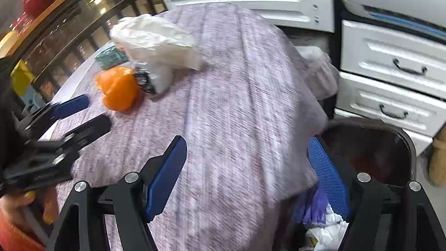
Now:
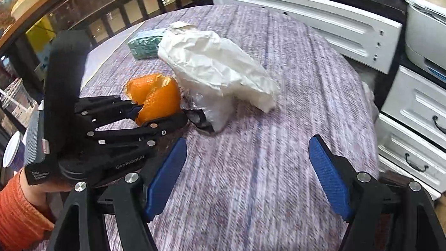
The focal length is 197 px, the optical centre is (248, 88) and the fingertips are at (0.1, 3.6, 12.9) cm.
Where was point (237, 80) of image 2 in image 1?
[165, 40]
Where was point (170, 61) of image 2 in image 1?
[119, 38]
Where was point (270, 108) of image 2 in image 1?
[198, 65]
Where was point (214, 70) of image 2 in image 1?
[149, 37]
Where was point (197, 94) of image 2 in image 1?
[141, 62]
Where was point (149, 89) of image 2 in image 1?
[113, 80]
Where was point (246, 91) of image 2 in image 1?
[174, 49]
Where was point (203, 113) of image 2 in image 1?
[147, 76]
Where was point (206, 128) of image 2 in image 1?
[150, 91]
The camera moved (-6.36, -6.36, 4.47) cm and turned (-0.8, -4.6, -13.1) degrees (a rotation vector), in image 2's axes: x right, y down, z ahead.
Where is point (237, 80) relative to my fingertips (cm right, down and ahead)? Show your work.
Match in image 1: (165, 40)
Lens distortion: too large to triangulate
Depth ≈ 16.7 cm
Right of the camera = (x − centre x) × depth ÷ focal length = (237 − 248) × 16.7 ÷ 197 = -0.9 cm
Down from the camera = (y − centre y) × depth ÷ focal length = (80 − 88) × 16.7 ÷ 197 = -0.7 cm
Offset = (right, down, depth) − fingertips = (-0.9, -0.7, 16.7) − (0.1, 3.6, 12.9) = (-1.0, -4.3, 3.8) cm
Is that point where the fingertips would close? no
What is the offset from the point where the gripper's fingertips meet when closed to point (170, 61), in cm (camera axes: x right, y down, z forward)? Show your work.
Match in image 1: (119, 38)
Lens distortion: too large to triangulate
Depth ≈ 15.7 cm
Right of the camera ≈ -6.7 cm
Down from the camera ≈ -2.3 cm
Offset = (right, down, depth) − fingertips = (-6.7, -2.3, 15.7) − (0.1, 3.6, 12.9) = (-6.8, -5.9, 2.8) cm
Is that point where the fingertips would close? no
